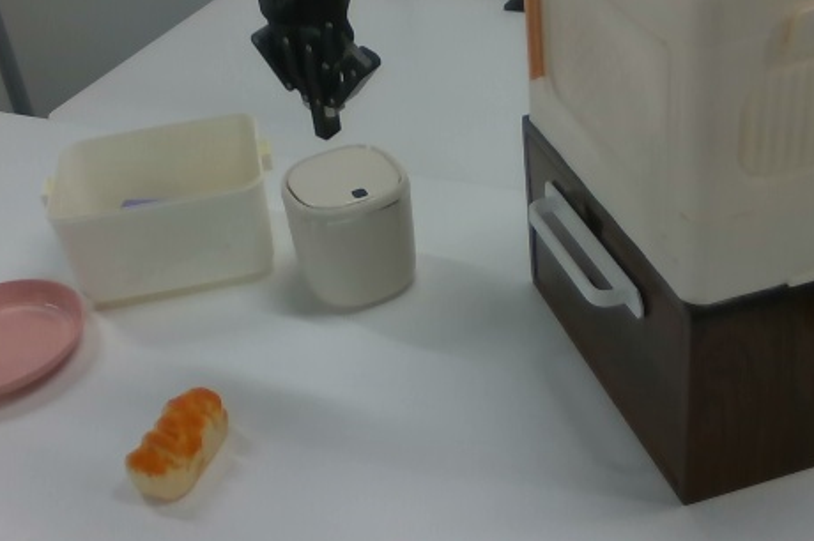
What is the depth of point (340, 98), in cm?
89.3
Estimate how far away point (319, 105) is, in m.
0.918
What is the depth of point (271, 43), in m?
0.917
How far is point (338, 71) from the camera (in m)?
0.910
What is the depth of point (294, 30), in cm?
88.3
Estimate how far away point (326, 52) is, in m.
0.872
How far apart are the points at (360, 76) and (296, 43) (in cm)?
6.9
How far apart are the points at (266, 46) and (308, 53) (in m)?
0.061
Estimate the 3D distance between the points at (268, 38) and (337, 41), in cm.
9.0
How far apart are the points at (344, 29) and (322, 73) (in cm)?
5.2
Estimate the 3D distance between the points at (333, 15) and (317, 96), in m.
0.088
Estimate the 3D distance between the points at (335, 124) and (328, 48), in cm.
8.7
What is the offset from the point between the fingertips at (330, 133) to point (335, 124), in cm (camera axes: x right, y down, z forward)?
0.5, -0.6, -1.9
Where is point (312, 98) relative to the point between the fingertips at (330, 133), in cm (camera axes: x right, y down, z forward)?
-1.4, -2.8, -3.1
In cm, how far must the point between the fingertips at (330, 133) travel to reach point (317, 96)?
5.1
